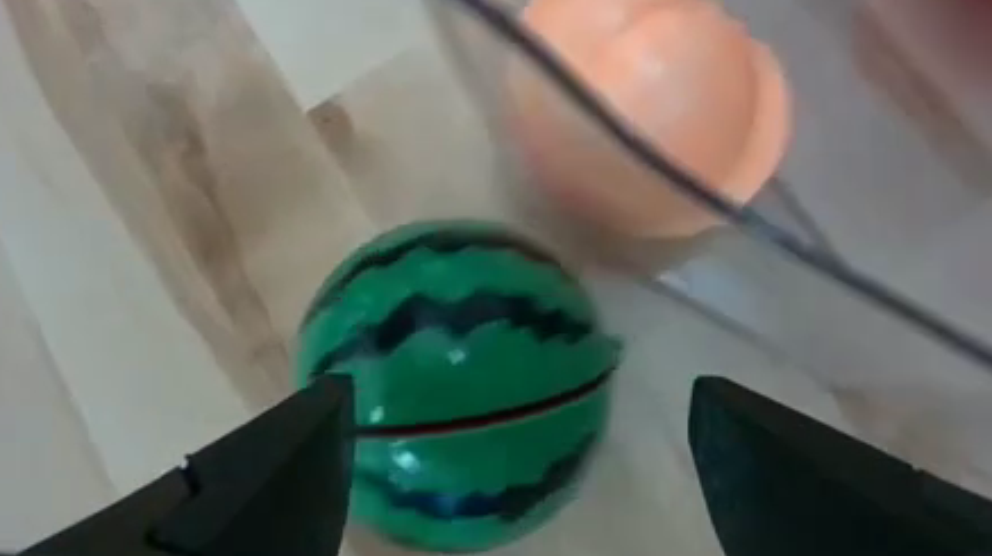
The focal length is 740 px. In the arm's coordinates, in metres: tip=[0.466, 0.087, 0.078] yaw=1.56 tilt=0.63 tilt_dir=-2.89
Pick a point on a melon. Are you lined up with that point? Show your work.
Melon: at (457, 382)
Going straight down, the gripper lands at: (533, 411)
Gap right in the picture ≈ -0.012 m
Gap up in the picture ≈ 0.004 m
Picture right, in the arm's axes = (cos(yaw), sin(yaw)) = (cos(1.56), sin(1.56)) = (0.011, 1.000)
Picture up, in the arm's axes = (-sin(yaw), cos(yaw)) = (-1.000, 0.011)
Move = gap right × picture right + gap up × picture up = -0.012 × (0.011, 1.000) + 0.004 × (-1.000, 0.011) = (-0.004, -0.012) m
New position = tip + move = (0.466, 0.087) + (-0.004, -0.012) = (0.462, 0.075) m
Distance to move = √((-0.004)² + (-0.012)²) = 0.013 m
Lined up (within 0.02 m)? 0.013 < 0.02, so yes
